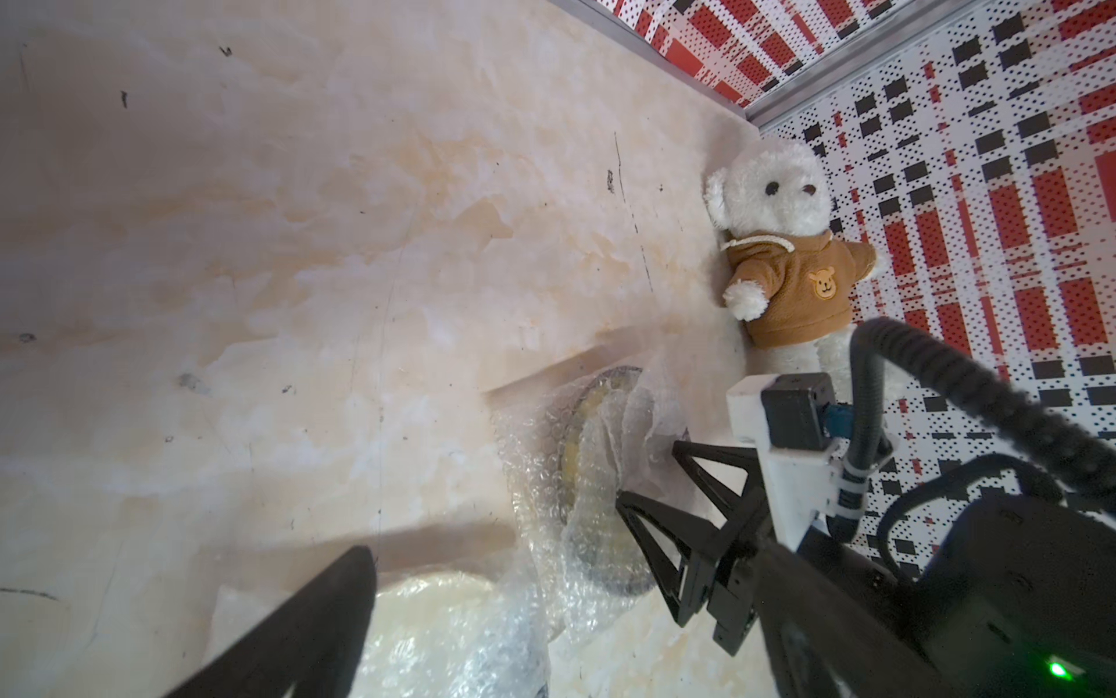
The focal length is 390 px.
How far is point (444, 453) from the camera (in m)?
0.222
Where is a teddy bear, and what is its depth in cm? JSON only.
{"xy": [796, 267], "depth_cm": 41.7}
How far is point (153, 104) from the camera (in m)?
0.169
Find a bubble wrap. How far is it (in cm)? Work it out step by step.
Location: (602, 427)
Edges: (574, 381), (637, 598)
Span in pixels = sqrt((637 - 574)**2 + (598 - 381)**2) = 226 px
True span ~ 15.9 cm
Distance from the camera = focal length * true span / span in pixels = 390 * 15.9 / 226 = 27.4 cm
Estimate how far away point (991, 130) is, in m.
0.458
